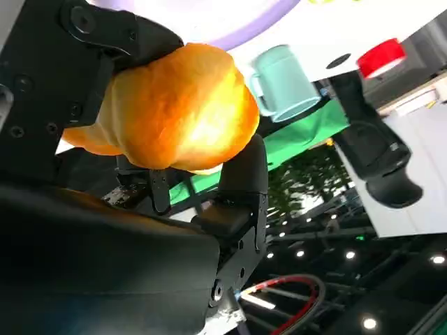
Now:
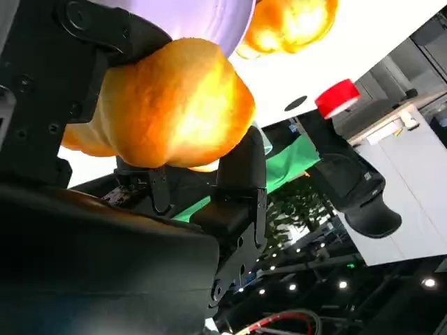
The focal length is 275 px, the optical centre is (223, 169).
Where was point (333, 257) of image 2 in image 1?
[343, 229]
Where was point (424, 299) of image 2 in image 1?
[430, 274]
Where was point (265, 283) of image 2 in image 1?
[273, 248]
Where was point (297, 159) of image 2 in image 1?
[326, 123]
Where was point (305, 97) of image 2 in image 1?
[349, 55]
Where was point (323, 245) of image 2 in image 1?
[334, 216]
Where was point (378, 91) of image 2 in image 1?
[415, 59]
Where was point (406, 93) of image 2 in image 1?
[445, 63]
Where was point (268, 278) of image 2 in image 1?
[277, 244]
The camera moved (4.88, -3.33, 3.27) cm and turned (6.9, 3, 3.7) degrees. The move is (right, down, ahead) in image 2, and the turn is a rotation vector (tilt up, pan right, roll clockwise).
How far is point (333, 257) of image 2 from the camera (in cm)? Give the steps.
Match in image 1: (343, 229)
Lens distortion: small
Without the rotation = (343, 229) rotated by (-6.9, -3, -3.7) degrees = (334, 255)
Shift in y = 255 − 257 = -2 px, too small to triangulate
Depth ≈ 510.4 cm
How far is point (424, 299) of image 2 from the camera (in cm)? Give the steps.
Match in image 1: (430, 274)
Lens distortion: small
Without the rotation = (430, 274) rotated by (-6.9, -3, -3.7) degrees = (425, 295)
Shift in y = 295 − 299 = -4 px, too small to triangulate
Depth ≈ 326.3 cm
